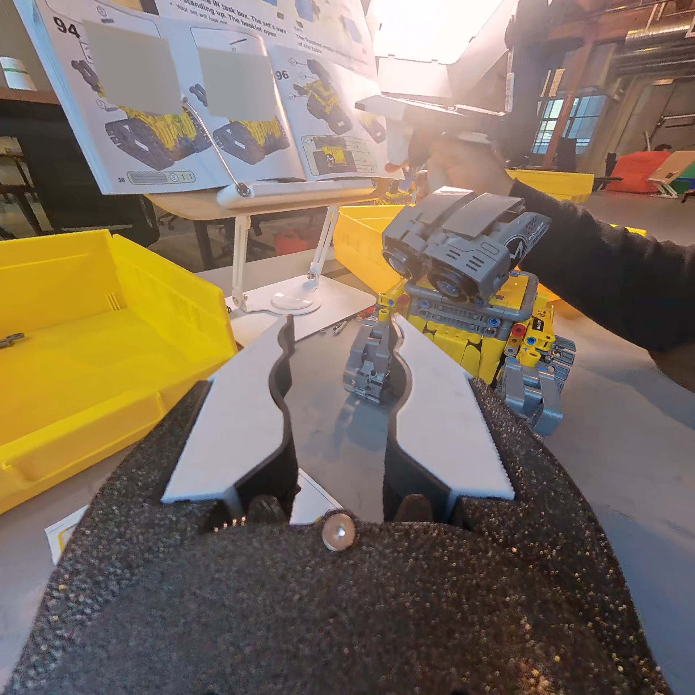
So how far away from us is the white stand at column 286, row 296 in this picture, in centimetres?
43.1
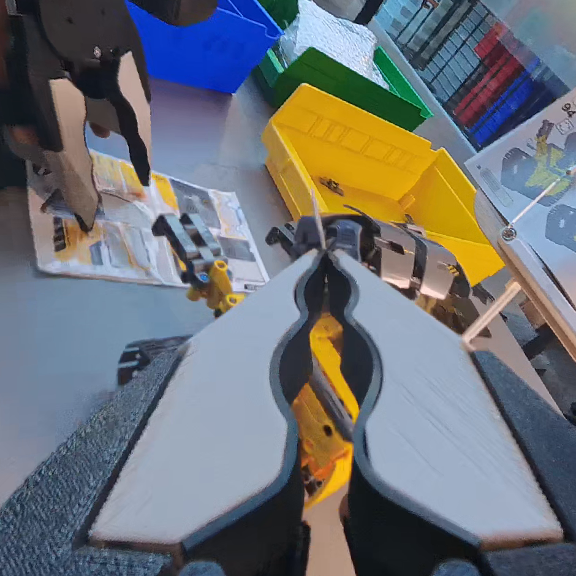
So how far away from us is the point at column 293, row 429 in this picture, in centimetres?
8.0
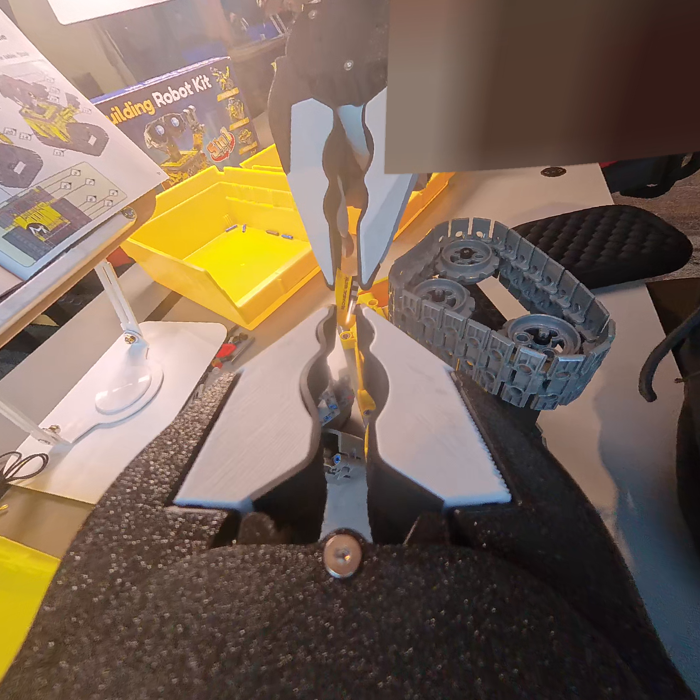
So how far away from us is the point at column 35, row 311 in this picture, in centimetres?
26.0
